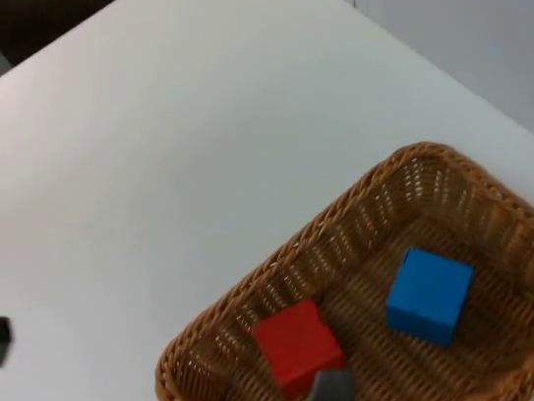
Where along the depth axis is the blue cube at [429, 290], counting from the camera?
42.7 cm

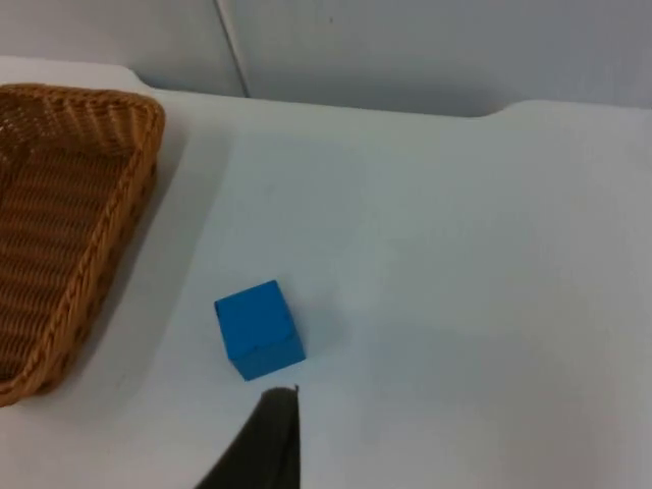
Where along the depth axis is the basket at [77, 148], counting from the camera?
61.0 cm

